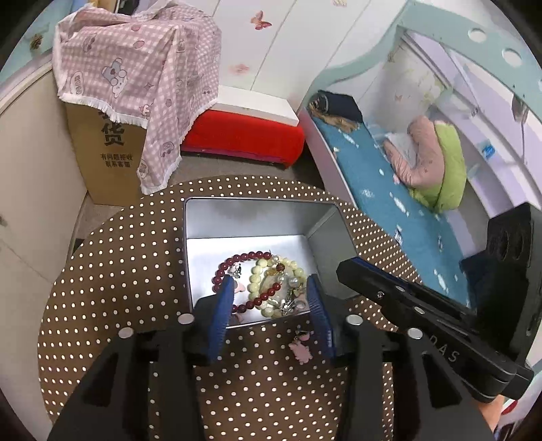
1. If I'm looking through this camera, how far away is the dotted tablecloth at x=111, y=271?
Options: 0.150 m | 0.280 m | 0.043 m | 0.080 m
0.150 m
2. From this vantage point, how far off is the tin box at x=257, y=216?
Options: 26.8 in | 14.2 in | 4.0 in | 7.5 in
7.5 in
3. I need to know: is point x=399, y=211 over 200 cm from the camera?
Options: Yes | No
No
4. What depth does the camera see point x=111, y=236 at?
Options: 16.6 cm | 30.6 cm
16.6 cm
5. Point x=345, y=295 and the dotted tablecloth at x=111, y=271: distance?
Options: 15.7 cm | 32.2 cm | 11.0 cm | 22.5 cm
22.5 cm
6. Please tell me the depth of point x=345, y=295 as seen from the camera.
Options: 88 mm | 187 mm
187 mm
